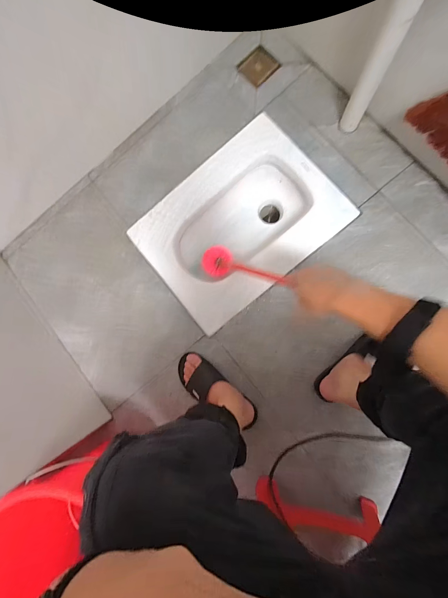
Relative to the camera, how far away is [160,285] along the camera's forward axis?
0.748 m

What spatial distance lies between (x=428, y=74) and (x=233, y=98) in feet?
1.565

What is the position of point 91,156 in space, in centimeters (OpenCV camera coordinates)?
(-39.7, -42.8, 77.3)

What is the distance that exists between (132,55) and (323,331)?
0.874 metres

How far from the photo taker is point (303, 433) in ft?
2.207

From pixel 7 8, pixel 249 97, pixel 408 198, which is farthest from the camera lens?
pixel 249 97

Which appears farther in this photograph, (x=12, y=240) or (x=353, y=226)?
(x=12, y=240)

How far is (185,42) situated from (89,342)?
899 millimetres

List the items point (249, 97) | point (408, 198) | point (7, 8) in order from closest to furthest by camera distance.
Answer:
1. point (7, 8)
2. point (408, 198)
3. point (249, 97)

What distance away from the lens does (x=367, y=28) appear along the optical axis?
2.154ft

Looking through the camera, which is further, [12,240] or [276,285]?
[12,240]

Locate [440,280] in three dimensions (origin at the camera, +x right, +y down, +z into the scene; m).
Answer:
(0.552, -0.046, 0.659)

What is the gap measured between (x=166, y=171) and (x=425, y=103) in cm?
65.7

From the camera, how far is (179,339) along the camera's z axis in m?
0.742

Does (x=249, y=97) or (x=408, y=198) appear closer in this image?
(x=408, y=198)

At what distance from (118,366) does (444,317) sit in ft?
2.437

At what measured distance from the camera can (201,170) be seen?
75.2 cm

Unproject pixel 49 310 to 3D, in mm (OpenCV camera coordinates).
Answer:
(-534, 34, 791)

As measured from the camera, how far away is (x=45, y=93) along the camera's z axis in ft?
1.942

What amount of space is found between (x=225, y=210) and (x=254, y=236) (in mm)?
132

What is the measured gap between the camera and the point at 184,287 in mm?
743

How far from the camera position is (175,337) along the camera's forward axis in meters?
0.743

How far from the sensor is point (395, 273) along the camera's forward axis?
0.685 metres
